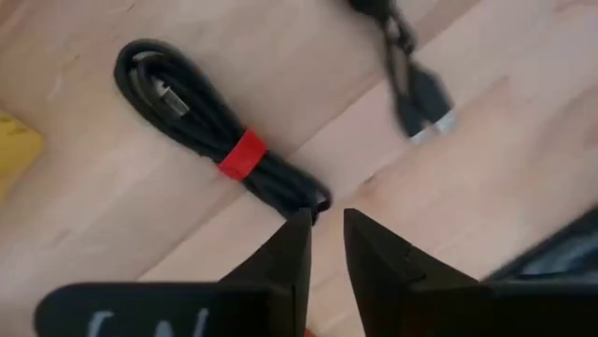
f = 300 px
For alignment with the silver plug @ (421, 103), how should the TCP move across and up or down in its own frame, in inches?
It's 2.4 in right and 1.3 in up.
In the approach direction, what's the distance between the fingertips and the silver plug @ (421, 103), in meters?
About 0.084 m.
